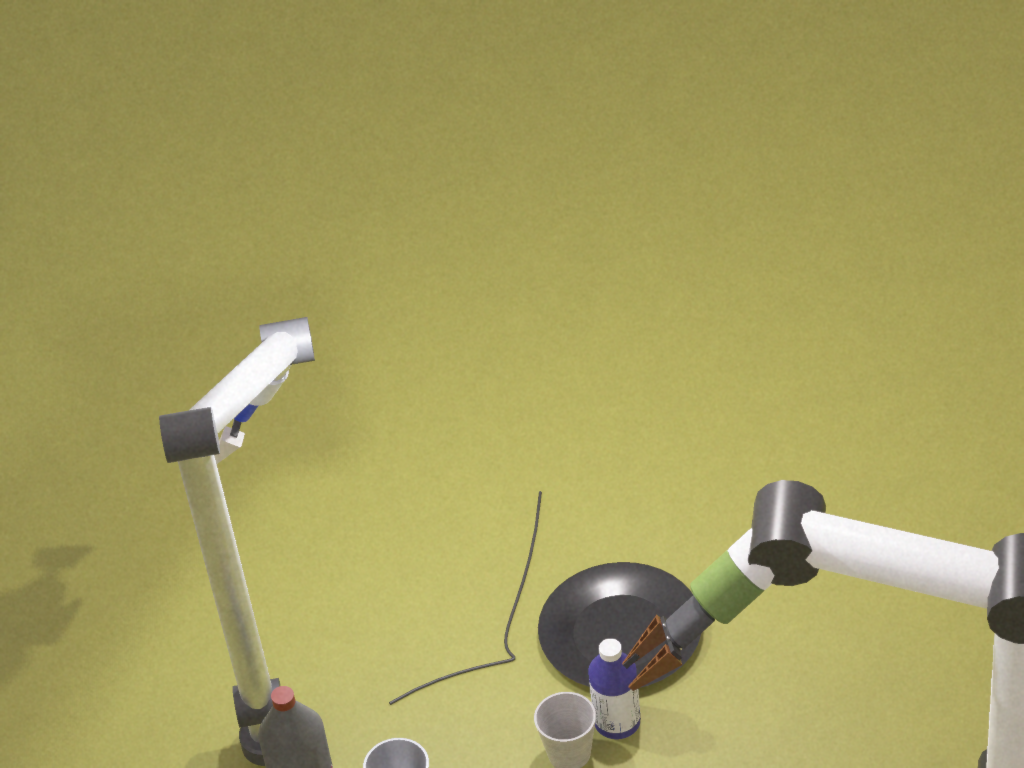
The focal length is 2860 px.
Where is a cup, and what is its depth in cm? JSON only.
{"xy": [566, 728], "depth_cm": 403.2}
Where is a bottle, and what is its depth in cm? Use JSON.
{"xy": [614, 692], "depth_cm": 395.8}
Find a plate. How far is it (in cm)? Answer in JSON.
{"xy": [608, 614], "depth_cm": 418.9}
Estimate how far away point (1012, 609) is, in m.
3.42
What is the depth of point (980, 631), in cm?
411.2
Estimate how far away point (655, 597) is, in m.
4.20
